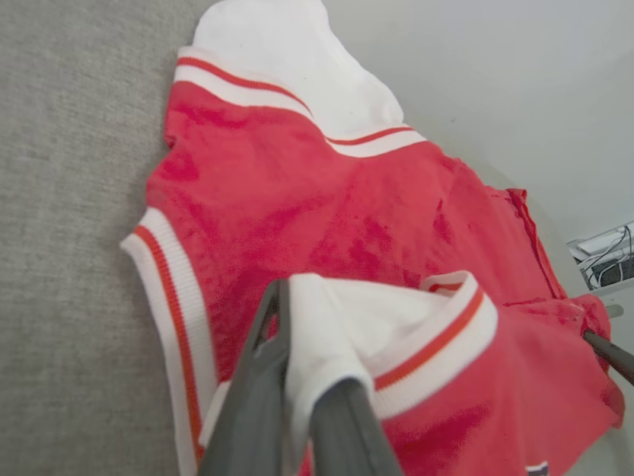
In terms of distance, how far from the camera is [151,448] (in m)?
0.098

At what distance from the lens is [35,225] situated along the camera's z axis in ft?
0.335

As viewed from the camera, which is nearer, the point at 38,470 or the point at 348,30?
the point at 38,470

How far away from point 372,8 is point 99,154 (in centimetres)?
40.2

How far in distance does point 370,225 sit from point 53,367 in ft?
0.460

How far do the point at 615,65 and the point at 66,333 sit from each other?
0.736m

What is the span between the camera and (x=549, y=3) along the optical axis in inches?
17.77

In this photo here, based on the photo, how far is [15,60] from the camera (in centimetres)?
11.9

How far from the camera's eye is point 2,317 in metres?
0.089

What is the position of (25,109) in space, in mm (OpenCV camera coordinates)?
(-96, -42, 115)

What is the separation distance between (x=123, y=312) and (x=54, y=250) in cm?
2.6

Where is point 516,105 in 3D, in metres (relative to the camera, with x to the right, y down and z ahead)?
(0.311, -0.209, 0.599)

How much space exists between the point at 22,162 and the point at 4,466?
0.083 m

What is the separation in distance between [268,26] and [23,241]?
17.3 cm

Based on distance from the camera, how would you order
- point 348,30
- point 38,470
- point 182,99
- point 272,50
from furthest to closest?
1. point 348,30
2. point 272,50
3. point 182,99
4. point 38,470

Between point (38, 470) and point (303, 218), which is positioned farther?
point (303, 218)

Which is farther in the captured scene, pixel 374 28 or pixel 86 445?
pixel 374 28

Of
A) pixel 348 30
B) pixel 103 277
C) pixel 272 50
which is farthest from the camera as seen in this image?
pixel 348 30

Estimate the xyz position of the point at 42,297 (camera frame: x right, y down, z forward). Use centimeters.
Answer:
(-7.4, 1.6, 9.6)

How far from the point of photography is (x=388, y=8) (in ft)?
1.395

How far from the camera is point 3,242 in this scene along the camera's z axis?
95mm

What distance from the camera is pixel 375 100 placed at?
23.7 cm

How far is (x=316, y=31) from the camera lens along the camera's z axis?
0.751 feet
